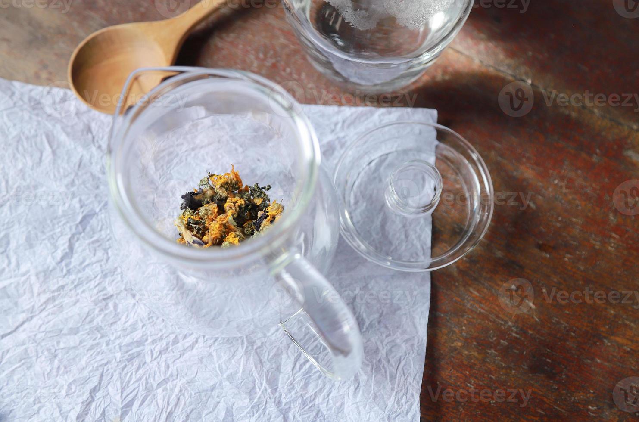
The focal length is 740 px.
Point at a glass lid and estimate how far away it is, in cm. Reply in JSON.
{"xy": [413, 195], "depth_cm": 36.0}
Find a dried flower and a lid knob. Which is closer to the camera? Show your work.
Dried flower: pixel (225, 211), depth ≈ 32.3 cm
Lid knob: pixel (414, 188), depth ≈ 36.2 cm
Comparison: 32.3 < 36.2
Closer: dried flower
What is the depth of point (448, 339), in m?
0.353
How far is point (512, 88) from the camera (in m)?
0.374
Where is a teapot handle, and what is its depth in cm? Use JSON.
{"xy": [320, 320], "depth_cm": 27.6}
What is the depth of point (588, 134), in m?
0.372
